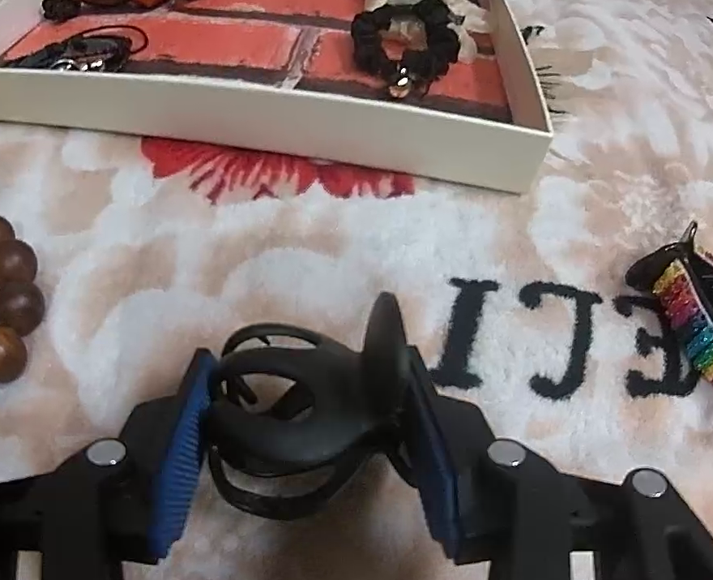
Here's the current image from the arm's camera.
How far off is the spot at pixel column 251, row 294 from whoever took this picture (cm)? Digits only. 16.9
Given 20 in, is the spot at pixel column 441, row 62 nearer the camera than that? yes
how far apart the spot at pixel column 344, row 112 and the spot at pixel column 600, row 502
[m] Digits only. 0.163
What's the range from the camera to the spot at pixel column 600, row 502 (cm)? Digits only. 7.3
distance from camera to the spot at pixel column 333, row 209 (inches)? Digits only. 7.7
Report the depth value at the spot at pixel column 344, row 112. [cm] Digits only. 18.7
